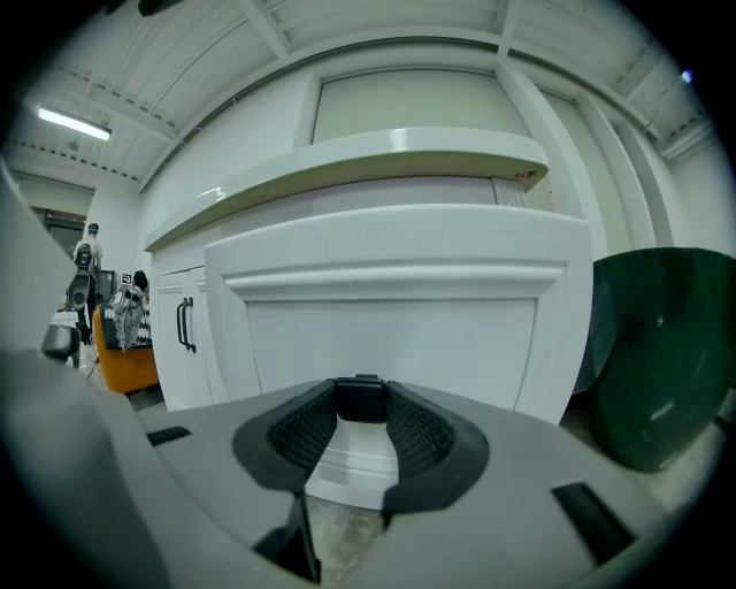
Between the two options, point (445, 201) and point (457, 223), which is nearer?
point (457, 223)

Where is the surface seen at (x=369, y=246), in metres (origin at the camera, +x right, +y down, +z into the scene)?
(0.002, -0.027, 0.093)

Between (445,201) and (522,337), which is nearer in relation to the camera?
(522,337)

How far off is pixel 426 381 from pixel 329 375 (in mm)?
63

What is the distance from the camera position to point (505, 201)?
172 mm

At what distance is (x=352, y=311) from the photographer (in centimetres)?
10.3

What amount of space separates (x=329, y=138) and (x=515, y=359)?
4.709ft

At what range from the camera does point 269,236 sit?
0.333 ft

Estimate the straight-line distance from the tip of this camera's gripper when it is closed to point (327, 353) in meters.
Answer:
0.02

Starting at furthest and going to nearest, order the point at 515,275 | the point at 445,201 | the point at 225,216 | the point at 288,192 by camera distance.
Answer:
the point at 225,216
the point at 288,192
the point at 445,201
the point at 515,275

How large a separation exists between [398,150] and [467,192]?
0.328ft

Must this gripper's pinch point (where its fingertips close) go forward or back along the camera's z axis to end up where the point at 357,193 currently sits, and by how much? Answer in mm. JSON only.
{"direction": "forward", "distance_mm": 101}

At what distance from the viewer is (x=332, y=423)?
0.10m

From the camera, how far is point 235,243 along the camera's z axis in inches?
4.20

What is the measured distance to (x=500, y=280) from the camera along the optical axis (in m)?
0.08

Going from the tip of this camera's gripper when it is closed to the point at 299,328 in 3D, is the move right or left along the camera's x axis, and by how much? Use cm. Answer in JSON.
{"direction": "left", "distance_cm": 3.7}

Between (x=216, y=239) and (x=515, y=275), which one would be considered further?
(x=216, y=239)

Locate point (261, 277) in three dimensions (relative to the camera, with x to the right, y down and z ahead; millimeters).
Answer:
(-70, -12, 105)

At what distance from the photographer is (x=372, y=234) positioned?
92 millimetres

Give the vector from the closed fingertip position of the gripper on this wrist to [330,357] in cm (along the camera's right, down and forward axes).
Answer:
(-1.6, -1.3, 0.2)

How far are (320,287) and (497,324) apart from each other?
0.360 ft

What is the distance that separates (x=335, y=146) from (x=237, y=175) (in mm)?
167

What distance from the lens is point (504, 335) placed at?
0.09 metres

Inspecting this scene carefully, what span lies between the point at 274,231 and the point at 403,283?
3.42 inches

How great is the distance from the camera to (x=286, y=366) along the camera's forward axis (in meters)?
0.12

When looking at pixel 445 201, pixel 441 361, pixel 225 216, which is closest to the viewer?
pixel 441 361

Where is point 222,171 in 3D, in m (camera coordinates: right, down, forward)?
(-1.063, -0.918, 0.900)
